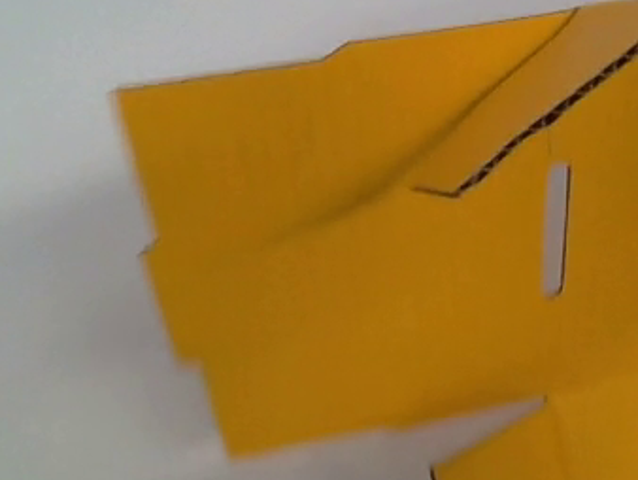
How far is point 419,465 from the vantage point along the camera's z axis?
216 mm

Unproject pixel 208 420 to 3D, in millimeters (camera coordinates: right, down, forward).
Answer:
(-33, 55, 228)

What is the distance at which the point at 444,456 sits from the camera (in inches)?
8.55

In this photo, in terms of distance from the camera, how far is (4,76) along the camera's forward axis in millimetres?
315

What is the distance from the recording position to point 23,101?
1.009ft

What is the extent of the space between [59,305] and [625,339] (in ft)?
0.606

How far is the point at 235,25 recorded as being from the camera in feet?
1.087

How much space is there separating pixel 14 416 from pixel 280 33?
18.7 cm

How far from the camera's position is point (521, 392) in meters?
0.226

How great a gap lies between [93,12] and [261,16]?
2.78 inches

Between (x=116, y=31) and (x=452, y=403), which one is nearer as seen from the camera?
(x=452, y=403)

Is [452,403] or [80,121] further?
[80,121]

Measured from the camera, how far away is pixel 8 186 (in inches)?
11.14

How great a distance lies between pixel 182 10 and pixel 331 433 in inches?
8.11

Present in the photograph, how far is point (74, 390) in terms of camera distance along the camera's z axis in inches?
9.26

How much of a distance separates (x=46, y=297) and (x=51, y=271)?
1.0cm

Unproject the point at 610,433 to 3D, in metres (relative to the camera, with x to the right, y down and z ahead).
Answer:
(0.090, 0.060, 0.216)

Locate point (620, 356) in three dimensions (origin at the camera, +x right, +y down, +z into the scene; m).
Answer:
(0.097, 0.037, 0.226)

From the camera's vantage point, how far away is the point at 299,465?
0.218 meters

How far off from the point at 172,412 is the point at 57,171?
108mm
